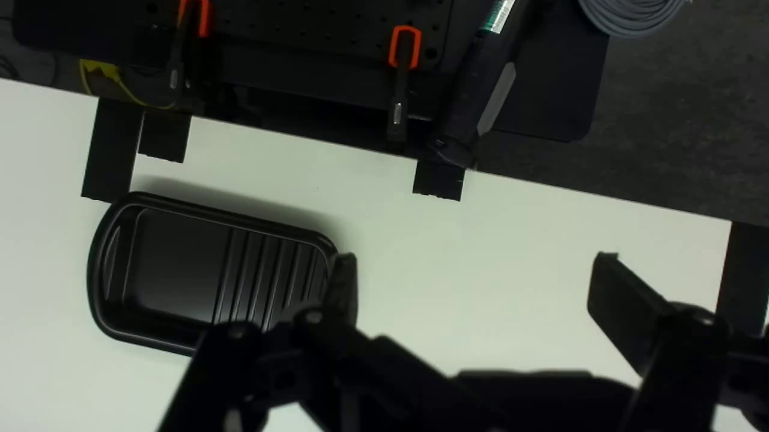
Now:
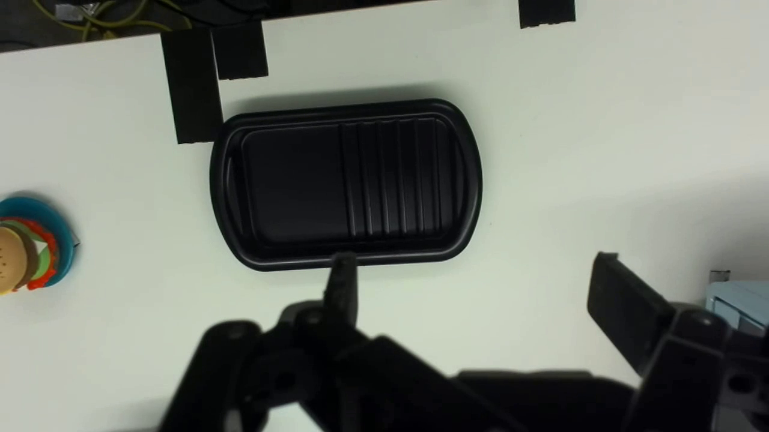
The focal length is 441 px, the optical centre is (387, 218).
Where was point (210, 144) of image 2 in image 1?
[107, 207]
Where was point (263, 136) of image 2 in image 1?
[160, 214]
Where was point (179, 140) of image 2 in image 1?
[82, 193]
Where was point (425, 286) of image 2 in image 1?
hidden
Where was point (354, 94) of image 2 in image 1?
[254, 202]
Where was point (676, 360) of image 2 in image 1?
on the gripper
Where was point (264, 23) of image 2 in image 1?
[194, 118]
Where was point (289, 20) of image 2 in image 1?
[217, 122]
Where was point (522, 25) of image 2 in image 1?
[414, 190]
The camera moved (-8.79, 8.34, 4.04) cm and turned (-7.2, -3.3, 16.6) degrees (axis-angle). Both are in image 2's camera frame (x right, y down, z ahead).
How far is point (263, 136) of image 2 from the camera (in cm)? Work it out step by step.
Match in image 1: (160, 214)
Lens distortion: small
Without the rotation = (160, 214) rotated by (7.2, 3.3, -16.6) degrees = (191, 220)
Disparity in y = 220 - 136 = 84 px
Pixels from centre = 220 - 218 = 2 px
Depth = (focal length * move down - pixels from centre * move ahead) / disparity = (441 * 8.34 - 2 * 4.04) / 84 = (3677.94 - 8.08) / 84 = 3669.86 / 84 = 43.7 cm
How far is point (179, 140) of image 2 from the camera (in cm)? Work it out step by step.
Match in image 1: (82, 193)
Lens distortion: small
Without the rotation = (82, 193) rotated by (7.2, 3.3, -16.6) degrees = (115, 222)
Disparity in y = 222 - 140 = 82 px
Pixels from centre = 222 - 218 = 4 px
Depth = (focal length * move down - pixels from centre * move ahead) / disparity = (441 * 8.34 - 4 * 4.04) / 82 = (3677.94 - 16.16) / 82 = 3661.78 / 82 = 44.7 cm
